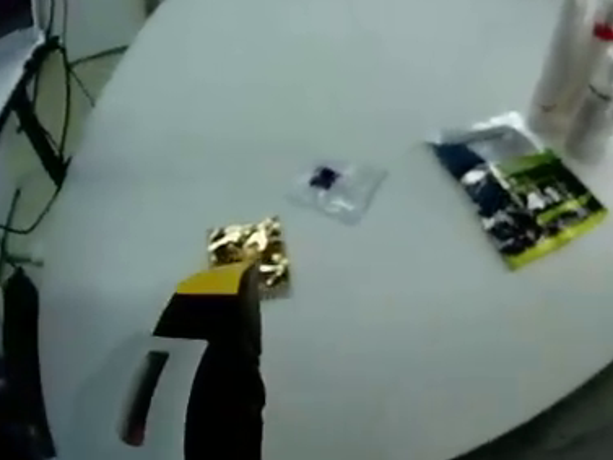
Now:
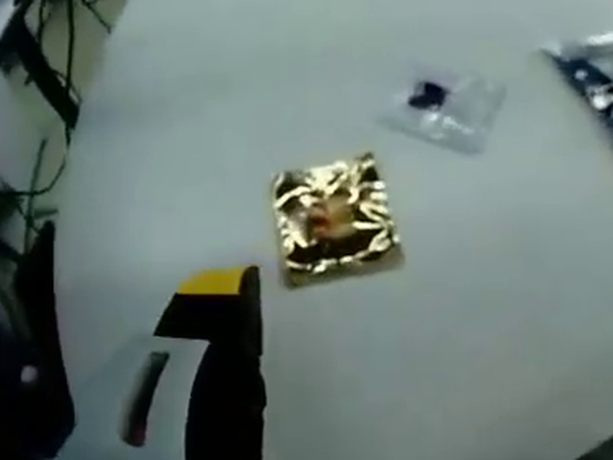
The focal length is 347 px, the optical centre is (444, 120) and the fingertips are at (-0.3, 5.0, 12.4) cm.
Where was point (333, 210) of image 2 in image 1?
[248, 255]
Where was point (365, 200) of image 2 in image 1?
[270, 250]
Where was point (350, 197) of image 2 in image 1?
[260, 247]
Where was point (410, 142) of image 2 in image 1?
[307, 213]
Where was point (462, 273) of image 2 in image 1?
[335, 306]
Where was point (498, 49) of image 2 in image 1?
[388, 141]
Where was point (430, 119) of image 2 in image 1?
[323, 196]
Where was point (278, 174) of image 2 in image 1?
[214, 229]
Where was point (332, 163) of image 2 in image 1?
[251, 222]
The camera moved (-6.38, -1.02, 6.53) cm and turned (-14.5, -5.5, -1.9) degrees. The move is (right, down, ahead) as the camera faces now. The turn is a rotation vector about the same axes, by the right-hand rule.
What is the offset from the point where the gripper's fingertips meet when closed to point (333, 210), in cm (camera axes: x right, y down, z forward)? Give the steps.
Same point in image 1: (248, 255)
Lens distortion: too large to triangulate
Depth by eye ≈ 17.1 cm
Right of the camera ≈ -5.8 cm
Down from the camera ≈ 4.7 cm
Offset = (right, down, depth) - fingertips = (-5.8, 4.7, 17.1) - (-0.3, 5.0, 12.4) = (-5.5, -0.3, 4.7) cm
Between the fingers? no
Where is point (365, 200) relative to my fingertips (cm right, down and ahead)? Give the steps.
Same point in image 1: (270, 250)
Lens distortion: too large to triangulate
Depth by eye ≈ 17.7 cm
Right of the camera ≈ -4.2 cm
Down from the camera ≈ 4.3 cm
Offset = (right, down, depth) - fingertips = (-4.2, 4.3, 17.7) - (-0.3, 5.0, 12.4) = (-3.9, -0.7, 5.3) cm
Between the fingers? no
